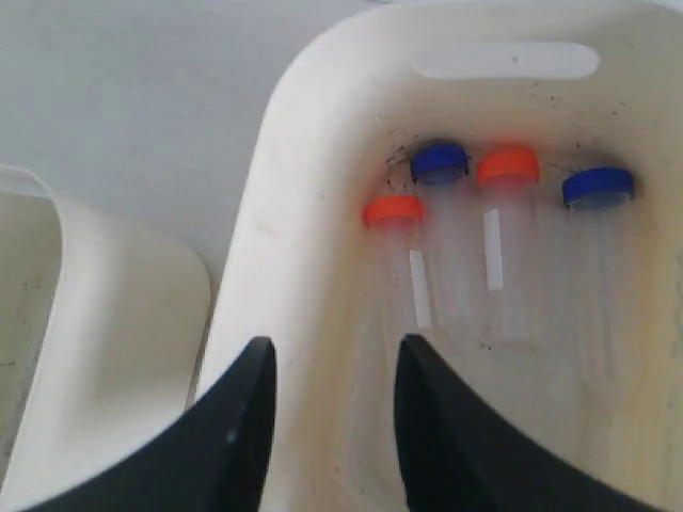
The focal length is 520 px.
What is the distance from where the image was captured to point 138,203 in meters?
0.422

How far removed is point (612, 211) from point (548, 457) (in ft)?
0.843

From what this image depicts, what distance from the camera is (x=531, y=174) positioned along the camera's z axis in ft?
0.982

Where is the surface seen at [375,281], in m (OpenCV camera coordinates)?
(0.022, 0.027, 0.328)

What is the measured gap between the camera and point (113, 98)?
0.460 meters

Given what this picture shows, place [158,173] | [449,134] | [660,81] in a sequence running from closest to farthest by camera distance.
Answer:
[660,81]
[449,134]
[158,173]

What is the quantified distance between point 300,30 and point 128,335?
0.260 m

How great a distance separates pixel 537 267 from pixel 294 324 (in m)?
0.150

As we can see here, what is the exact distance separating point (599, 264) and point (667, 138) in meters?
0.081

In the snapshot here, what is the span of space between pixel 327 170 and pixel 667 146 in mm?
156

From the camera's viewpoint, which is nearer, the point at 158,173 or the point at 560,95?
the point at 560,95

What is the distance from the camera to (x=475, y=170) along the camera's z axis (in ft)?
1.066

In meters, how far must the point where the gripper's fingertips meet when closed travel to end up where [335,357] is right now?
0.181

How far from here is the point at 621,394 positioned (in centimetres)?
27.4

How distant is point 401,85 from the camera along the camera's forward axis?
24.5cm

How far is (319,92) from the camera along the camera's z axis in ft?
0.734

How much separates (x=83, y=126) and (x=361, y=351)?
32.3 cm

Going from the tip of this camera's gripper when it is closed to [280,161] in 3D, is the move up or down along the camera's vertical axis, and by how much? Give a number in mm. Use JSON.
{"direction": "up", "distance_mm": 63}

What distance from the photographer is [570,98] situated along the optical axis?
0.245 m

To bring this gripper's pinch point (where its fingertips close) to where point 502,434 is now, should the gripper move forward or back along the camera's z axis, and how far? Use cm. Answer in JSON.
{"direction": "back", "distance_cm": 4.0}

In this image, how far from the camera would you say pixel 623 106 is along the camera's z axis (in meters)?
0.239

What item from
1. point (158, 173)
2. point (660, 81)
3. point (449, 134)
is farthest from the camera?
point (158, 173)

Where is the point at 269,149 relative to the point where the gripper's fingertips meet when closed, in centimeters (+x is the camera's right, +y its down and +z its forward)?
(-2.8, -6.8, 9.3)

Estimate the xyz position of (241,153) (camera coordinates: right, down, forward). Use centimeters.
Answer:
(-7.4, -6.4, 39.9)

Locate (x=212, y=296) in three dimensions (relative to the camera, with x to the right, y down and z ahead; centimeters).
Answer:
(-8.9, 4.1, 37.1)

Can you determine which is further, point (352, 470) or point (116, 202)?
point (116, 202)
